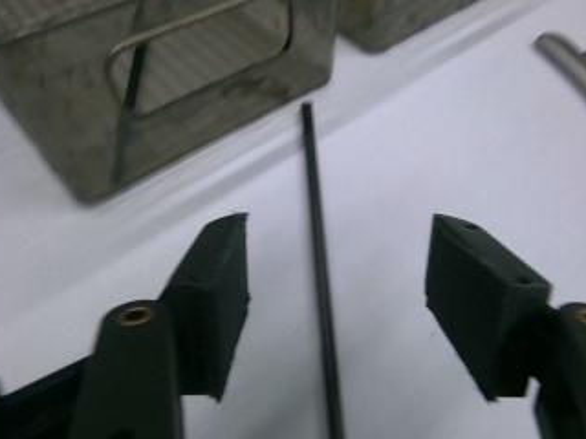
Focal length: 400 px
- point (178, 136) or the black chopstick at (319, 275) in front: black chopstick at (319, 275)
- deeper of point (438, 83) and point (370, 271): point (438, 83)
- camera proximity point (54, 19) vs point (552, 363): point (552, 363)
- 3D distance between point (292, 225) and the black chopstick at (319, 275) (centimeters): 2.7
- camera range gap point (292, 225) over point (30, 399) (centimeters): 11.5
